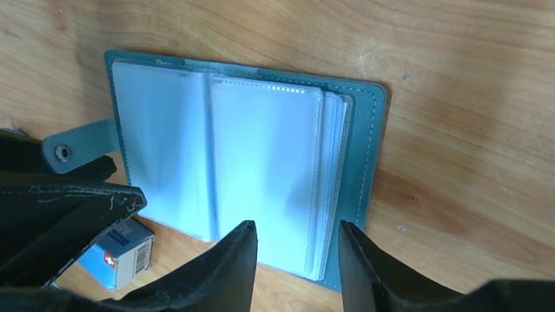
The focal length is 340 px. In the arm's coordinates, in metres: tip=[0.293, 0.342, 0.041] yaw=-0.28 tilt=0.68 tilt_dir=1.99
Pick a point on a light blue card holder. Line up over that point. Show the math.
Light blue card holder: at (152, 79)
Going straight down, the gripper lands at: (301, 214)
Error right in the image ≈ -0.083 m
Error up in the image ≈ 0.059 m
Image right, in the arm's axes = (cos(yaw), sin(yaw)) = (cos(-0.28), sin(-0.28)) = (0.961, -0.276)
Image up, in the arm's axes = (-sin(yaw), cos(yaw)) = (0.276, 0.961)
Move = error right × image right + error up × image up = -0.083 × (0.961, -0.276) + 0.059 × (0.276, 0.961) = (-0.063, 0.080) m
Goal = tip + move = (0.293, 0.342) + (-0.063, 0.080) = (0.230, 0.422) m
Distance to move = √((-0.063)² + 0.080²) = 0.102 m
Lined up before the move (within 0.02 m)? 0.102 ≥ 0.02, so no
